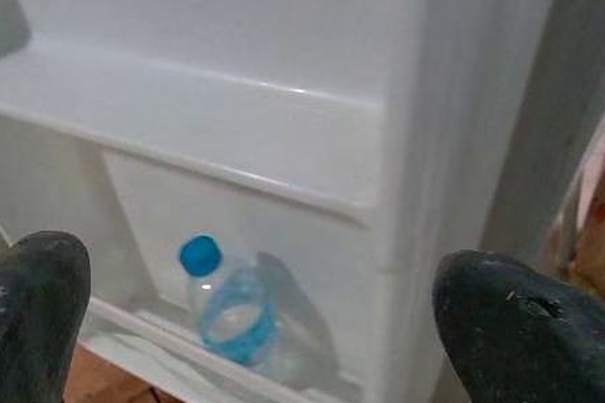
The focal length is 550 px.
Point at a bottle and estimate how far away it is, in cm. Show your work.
Location: (228, 296)
Edge pixels: (191, 312), (264, 288)
Apparent size = √((264 − 191)² + (312 − 288)²) = 77 px
Real size ≈ 6.1 cm
Depth = focal length × real size / apparent size = 550 × 6.1 / 77 = 43.6 cm
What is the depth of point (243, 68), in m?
0.284
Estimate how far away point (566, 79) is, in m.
0.236
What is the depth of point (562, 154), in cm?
26.5
